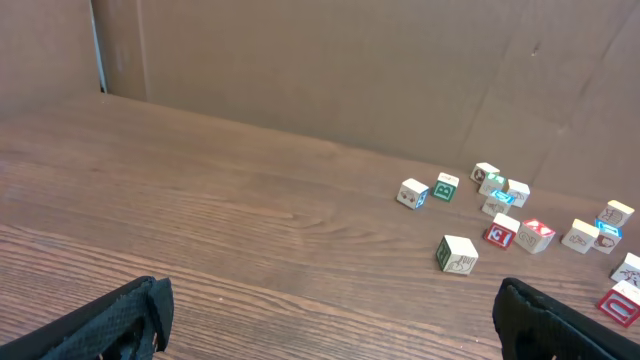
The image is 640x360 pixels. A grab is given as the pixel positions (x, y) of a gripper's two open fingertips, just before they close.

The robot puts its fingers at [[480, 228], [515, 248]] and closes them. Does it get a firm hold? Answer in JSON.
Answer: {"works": true}

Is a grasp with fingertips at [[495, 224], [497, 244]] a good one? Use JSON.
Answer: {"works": true}

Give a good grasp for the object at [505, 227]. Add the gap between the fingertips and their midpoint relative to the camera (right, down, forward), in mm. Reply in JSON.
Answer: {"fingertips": [[477, 225], [522, 248]], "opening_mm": 57, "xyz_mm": [229, 72, 415]}

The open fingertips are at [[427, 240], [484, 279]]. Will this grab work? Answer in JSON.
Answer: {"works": true}

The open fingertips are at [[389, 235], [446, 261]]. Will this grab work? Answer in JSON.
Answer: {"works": false, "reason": "finger_hits_object"}

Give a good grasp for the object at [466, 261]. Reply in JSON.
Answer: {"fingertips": [[430, 256], [477, 262]]}

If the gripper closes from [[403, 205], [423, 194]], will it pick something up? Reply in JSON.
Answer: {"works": true}

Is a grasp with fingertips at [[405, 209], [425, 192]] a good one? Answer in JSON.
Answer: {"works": true}

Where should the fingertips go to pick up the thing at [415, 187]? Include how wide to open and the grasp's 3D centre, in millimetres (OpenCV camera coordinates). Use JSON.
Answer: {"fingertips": [[391, 196], [431, 199]], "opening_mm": 62, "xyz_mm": [129, 25, 466]}

